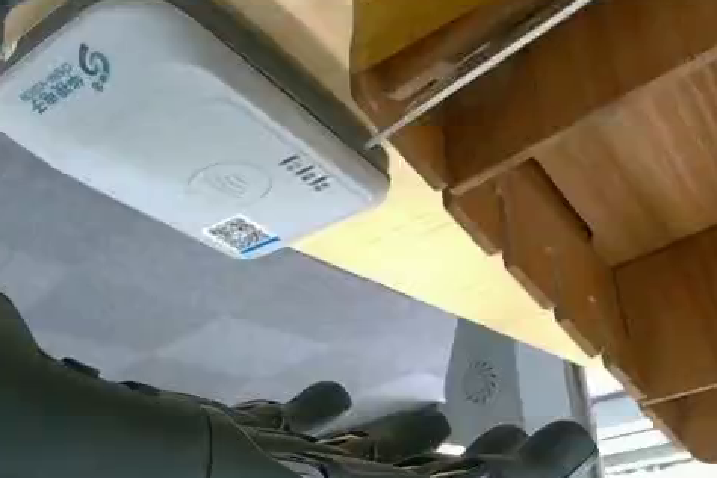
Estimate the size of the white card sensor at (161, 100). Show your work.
Actual size ≈ 12.4 cm
Edges: (46, 19), (335, 223)
Apparent size = sqrt((335 - 46)^2 + (223 - 19)^2) = 354 px
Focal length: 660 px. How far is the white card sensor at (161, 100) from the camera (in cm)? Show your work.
Depth = focal length * actual size / apparent size = 660 * 12.4 / 354 = 23.1 cm
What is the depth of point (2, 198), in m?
1.506
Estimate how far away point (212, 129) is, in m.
0.221
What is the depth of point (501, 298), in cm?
42.1
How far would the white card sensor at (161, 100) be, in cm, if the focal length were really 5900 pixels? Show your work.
Depth = focal length * actual size / apparent size = 5900 * 12.4 / 354 = 206.7 cm
